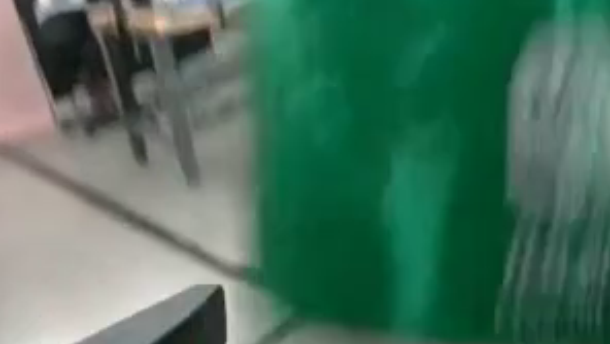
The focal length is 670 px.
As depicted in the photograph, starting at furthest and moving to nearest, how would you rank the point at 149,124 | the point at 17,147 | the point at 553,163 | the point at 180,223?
1. the point at 17,147
2. the point at 149,124
3. the point at 180,223
4. the point at 553,163

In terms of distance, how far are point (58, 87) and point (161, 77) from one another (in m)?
1.499

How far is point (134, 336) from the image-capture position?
0.287ft

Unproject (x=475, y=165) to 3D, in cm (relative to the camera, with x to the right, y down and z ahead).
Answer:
(1.8, -0.1, 6.9)

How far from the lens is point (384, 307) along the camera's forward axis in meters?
0.075

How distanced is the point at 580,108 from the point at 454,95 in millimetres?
13

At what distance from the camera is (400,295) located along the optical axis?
2.92 inches

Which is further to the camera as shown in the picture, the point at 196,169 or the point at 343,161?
the point at 196,169

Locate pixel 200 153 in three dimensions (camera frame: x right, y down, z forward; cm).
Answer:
(-56.4, -9.9, 388.3)

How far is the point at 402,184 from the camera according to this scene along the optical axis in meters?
0.073

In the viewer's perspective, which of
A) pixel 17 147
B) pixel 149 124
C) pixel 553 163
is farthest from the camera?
pixel 17 147

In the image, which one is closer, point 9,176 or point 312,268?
point 312,268

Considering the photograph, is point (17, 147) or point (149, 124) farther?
point (17, 147)

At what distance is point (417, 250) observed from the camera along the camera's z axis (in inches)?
2.88

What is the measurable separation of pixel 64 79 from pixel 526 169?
4.628 m

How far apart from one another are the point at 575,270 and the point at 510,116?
0.72 inches

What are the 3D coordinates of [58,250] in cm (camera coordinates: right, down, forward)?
(-103.1, 33.8, 301.4)

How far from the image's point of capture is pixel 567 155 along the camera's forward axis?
6.7 cm

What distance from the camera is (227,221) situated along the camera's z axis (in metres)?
3.005

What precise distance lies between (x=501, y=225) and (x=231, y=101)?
3704 mm

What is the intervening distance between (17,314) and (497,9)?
2769mm

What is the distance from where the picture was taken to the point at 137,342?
85 mm

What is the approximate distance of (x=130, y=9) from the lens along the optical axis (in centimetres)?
336.1
